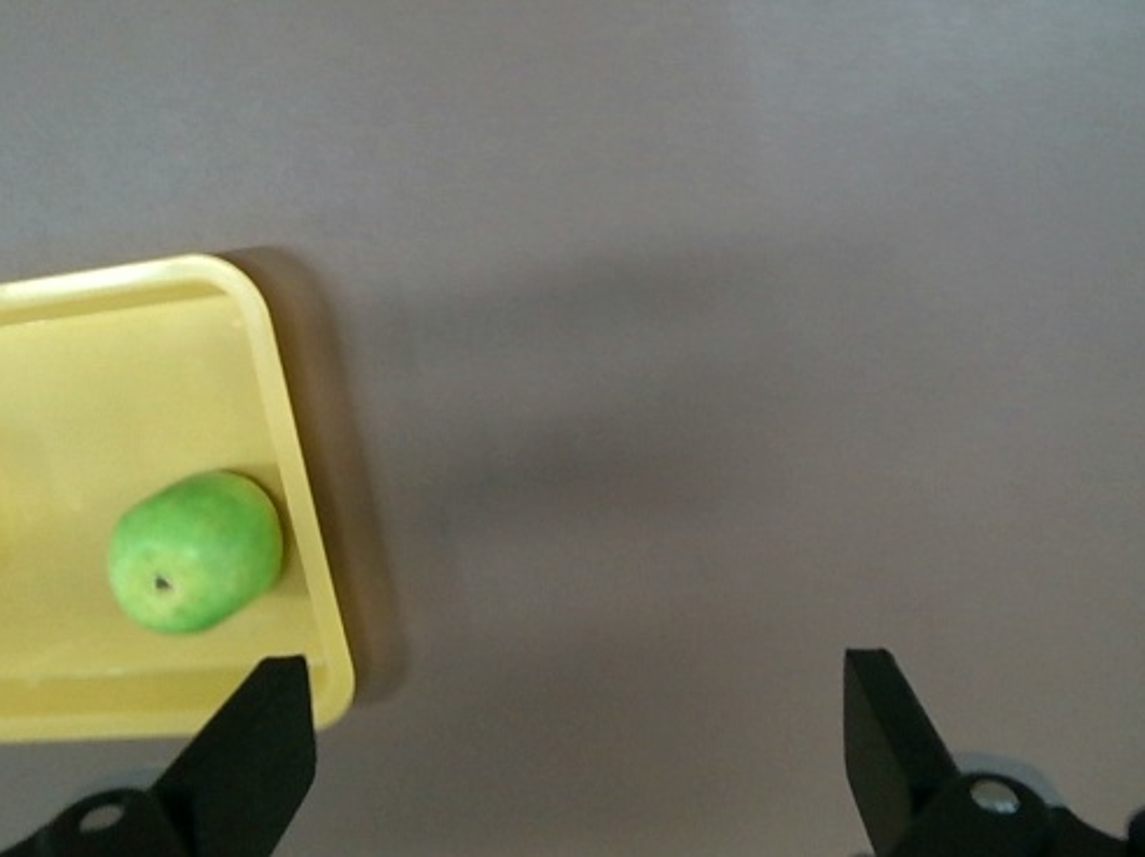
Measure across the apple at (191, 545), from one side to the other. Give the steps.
Physical size ~ 7.1 cm
Edge pixels: (162, 491), (229, 616)
Size in pixels = sqrt((229 - 162)**2 + (616 - 491)**2) = 142 px
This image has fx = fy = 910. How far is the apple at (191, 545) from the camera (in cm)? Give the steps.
Distance from the camera = focal length * physical size / size in pixels = 910 * 7.1 / 142 = 45.5 cm
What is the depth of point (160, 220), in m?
0.468
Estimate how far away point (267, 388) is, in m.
0.445
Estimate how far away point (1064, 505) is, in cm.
42.3
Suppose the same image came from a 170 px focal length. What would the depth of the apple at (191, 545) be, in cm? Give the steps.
Distance from the camera = focal length * physical size / size in pixels = 170 * 7.1 / 142 = 8.5 cm
